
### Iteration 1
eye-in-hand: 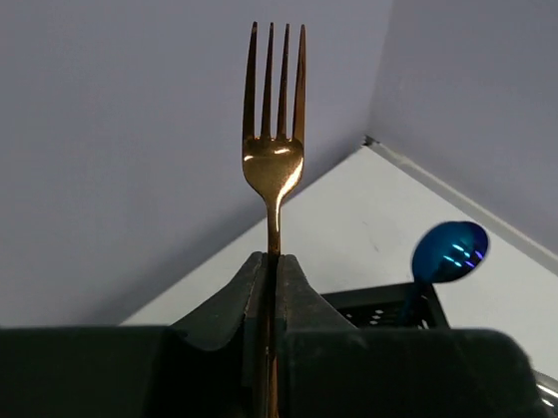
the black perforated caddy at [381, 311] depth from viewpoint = 31.6 cm.
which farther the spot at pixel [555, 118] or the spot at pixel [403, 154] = The spot at pixel [403, 154].
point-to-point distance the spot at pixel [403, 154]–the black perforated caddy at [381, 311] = 35.2 cm.
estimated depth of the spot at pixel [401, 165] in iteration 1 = 59.3 cm.

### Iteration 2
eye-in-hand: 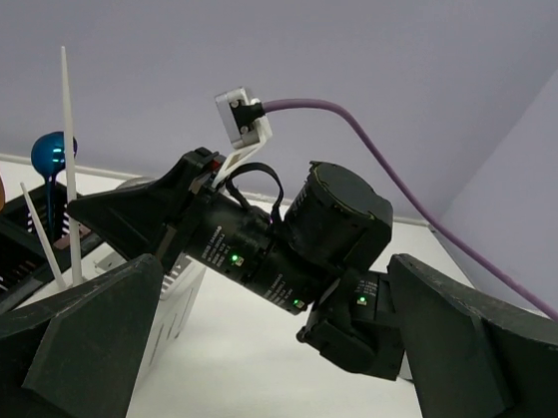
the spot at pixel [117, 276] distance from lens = 11.8 cm.
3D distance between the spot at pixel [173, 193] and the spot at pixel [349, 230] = 13.0 cm.
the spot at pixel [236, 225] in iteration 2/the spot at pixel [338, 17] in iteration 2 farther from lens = The spot at pixel [338, 17] in iteration 2.
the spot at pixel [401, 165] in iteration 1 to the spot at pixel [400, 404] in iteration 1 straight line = 59.7 cm.
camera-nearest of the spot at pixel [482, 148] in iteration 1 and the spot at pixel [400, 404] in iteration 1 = The spot at pixel [400, 404] in iteration 1.
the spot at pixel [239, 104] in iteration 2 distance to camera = 27.6 cm.
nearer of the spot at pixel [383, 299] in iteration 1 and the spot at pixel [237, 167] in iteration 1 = The spot at pixel [383, 299] in iteration 1.
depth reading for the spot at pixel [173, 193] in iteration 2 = 28.8 cm.
